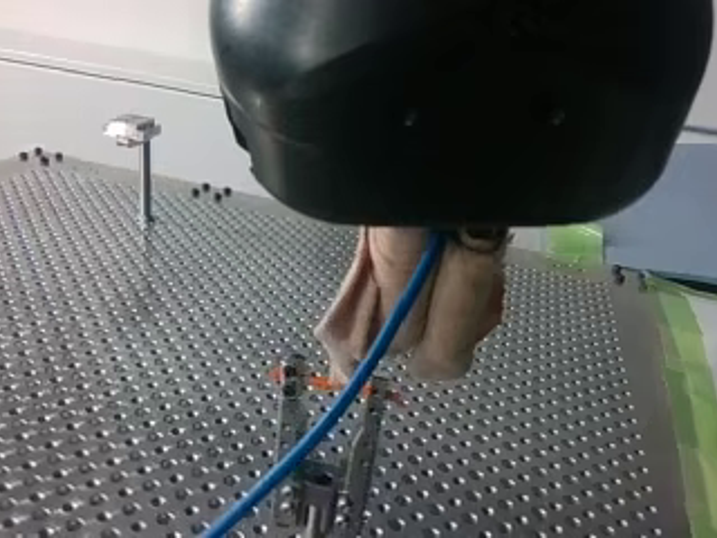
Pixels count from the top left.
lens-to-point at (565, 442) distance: 47.8 cm
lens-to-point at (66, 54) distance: 141.1 cm
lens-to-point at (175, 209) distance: 81.2 cm
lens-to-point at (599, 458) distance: 46.4 cm
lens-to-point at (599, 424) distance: 50.1 cm
